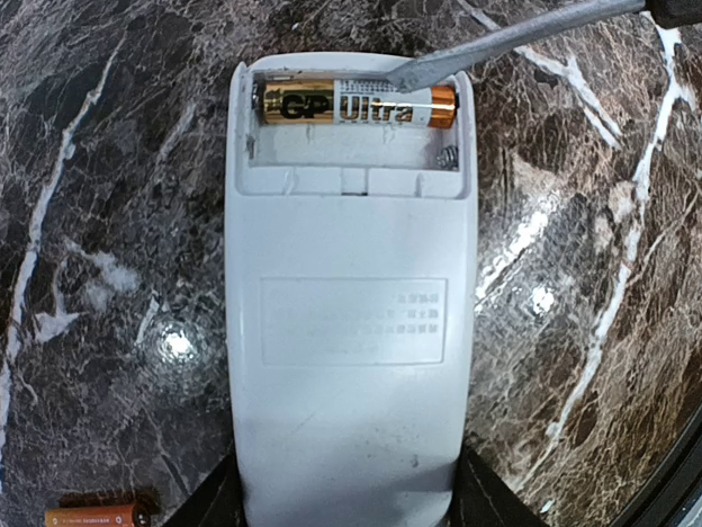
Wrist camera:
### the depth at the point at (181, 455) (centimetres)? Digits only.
9.3

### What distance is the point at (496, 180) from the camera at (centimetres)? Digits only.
9.6

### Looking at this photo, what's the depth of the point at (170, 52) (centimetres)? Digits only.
8.8

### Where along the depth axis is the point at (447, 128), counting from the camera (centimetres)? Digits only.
8.3

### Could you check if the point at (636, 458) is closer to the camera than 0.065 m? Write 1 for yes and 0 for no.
0

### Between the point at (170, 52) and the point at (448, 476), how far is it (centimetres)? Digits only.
13.2

